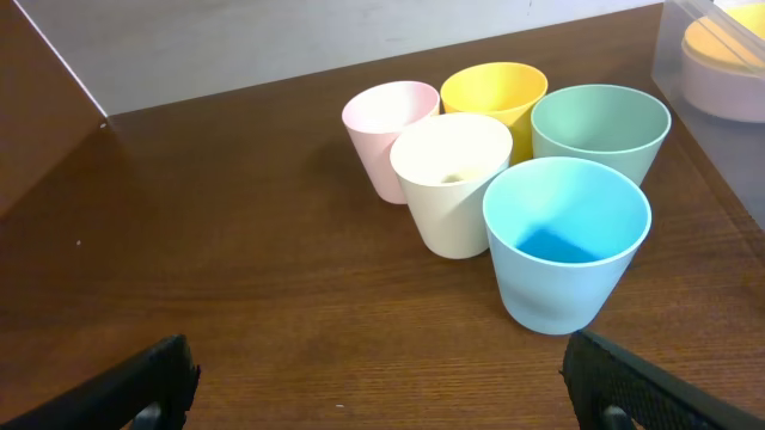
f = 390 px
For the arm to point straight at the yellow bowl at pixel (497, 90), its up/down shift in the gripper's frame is 1.0 inches up.
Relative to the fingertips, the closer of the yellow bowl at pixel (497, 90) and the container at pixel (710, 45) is the yellow bowl.
